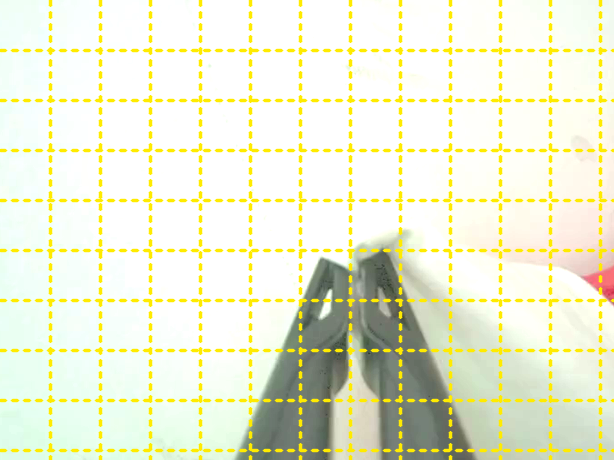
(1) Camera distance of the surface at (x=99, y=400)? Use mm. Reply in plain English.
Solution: From the lens, the surface at (x=99, y=400) is about 154 mm away.
